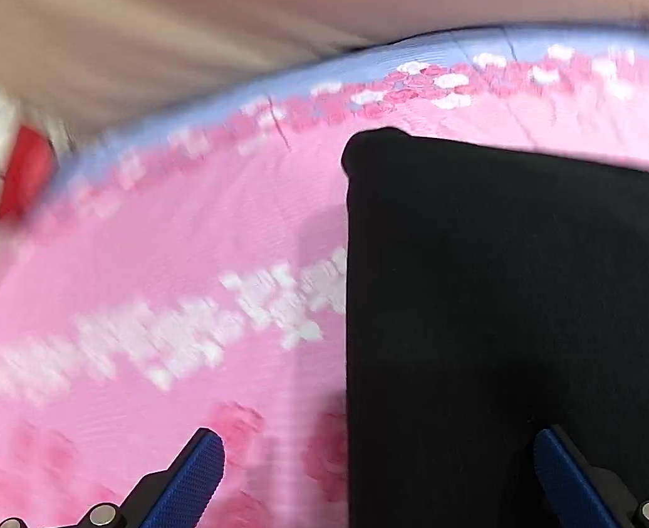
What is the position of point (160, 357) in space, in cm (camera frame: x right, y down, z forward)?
(-10.4, 5.4, 22.4)

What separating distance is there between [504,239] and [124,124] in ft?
2.011

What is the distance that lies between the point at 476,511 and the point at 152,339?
216mm

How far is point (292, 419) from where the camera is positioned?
0.569 feet

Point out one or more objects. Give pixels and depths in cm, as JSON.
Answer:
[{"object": "pants", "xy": [596, 354], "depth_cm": 11.2}]

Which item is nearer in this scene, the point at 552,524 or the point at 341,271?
the point at 552,524

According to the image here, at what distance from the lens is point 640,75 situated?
0.338 m

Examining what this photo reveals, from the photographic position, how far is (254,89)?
1.649 feet

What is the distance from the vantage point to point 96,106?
0.508 meters

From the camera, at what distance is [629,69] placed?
0.348 m

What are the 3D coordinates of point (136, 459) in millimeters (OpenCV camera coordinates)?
(-109, 102, 179)

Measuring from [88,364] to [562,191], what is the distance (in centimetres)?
31.6

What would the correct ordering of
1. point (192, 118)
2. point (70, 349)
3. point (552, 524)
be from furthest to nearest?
point (192, 118) → point (70, 349) → point (552, 524)

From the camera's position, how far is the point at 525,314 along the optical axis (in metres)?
0.130

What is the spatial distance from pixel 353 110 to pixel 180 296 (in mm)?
253

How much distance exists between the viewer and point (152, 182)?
403mm

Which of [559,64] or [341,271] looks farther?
[559,64]

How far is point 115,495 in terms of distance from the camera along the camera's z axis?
0.167 metres
